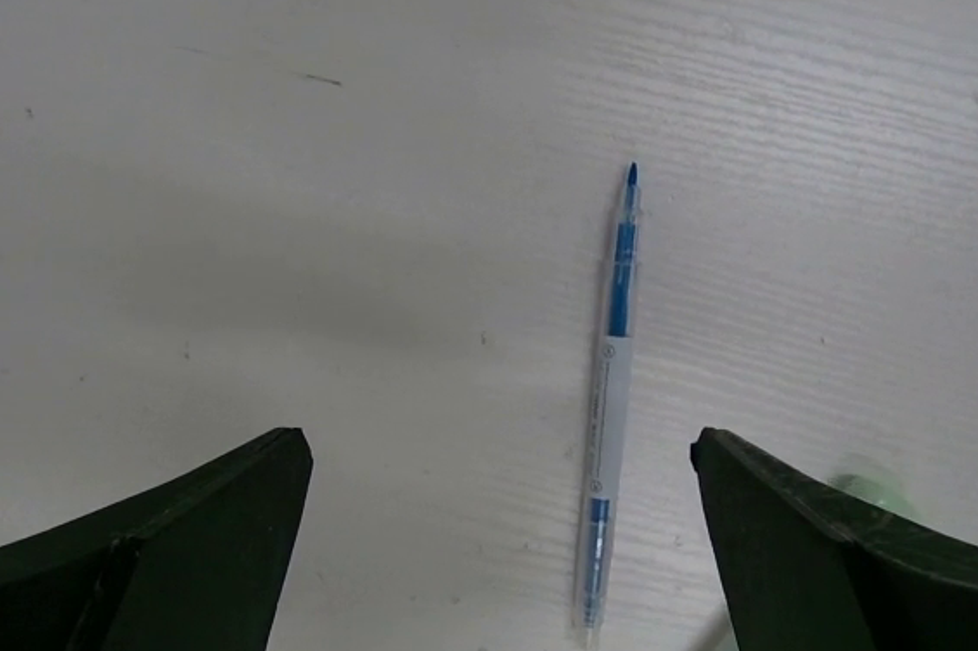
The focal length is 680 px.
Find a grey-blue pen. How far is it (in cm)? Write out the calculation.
Location: (613, 354)
Endpoints: (583, 644), (633, 165)
Size in the image = sqrt((633 - 583)^2 + (644 - 165)^2) = 482 px
Real size ≈ 14.7 cm
Depth = focal length * real size / size in the image = 680 * 14.7 / 482 = 20.7 cm
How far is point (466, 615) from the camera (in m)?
0.21
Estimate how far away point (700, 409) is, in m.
0.20
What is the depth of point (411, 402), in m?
0.20
